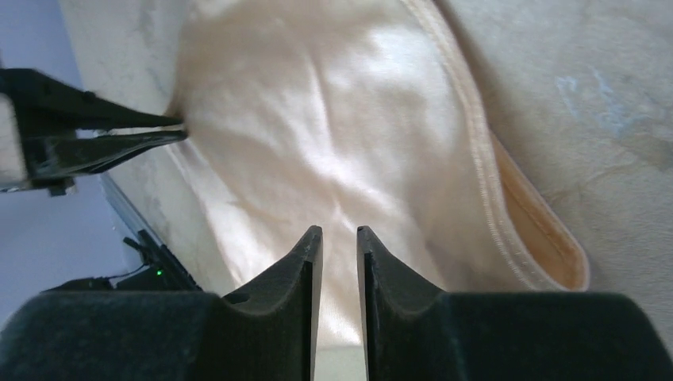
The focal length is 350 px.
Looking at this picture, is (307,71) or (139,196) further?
(139,196)

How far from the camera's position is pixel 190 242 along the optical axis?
0.41 m

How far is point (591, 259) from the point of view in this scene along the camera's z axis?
0.12 m

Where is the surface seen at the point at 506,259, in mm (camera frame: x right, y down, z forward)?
(64, 24, 134)

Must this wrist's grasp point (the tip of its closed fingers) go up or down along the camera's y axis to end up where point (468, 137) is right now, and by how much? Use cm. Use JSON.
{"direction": "up", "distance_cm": 3.7}

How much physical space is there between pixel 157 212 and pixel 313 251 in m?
0.43

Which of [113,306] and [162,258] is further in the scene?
[162,258]

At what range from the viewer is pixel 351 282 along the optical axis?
0.21 meters

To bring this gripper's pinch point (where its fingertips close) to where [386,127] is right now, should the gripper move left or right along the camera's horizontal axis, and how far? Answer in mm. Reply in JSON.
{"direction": "right", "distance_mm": 21}

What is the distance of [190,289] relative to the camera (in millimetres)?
459

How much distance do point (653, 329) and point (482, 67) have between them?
106 mm

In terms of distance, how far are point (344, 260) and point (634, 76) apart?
0.515 feet

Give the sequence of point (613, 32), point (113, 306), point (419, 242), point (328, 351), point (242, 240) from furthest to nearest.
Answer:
point (242, 240) → point (328, 351) → point (419, 242) → point (613, 32) → point (113, 306)

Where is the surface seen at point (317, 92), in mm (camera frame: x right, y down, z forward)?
(-13, -53, 177)

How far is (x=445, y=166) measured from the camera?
0.14 m

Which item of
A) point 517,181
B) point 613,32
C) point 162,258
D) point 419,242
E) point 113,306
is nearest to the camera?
point 113,306

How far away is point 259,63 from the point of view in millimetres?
203

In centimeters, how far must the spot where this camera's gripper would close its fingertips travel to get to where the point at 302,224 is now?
8.1

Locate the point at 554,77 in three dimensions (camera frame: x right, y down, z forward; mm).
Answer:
(65, -37, 105)

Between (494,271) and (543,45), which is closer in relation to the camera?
(543,45)

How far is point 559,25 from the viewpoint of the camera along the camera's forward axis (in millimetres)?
100

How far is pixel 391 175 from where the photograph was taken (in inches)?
6.29

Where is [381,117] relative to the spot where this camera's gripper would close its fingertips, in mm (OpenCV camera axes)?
(19, -51, 4)

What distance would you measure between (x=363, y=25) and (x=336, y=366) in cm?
23.7

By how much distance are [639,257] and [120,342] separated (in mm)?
135

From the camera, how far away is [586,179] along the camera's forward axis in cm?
10.9

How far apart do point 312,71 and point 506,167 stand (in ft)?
0.34
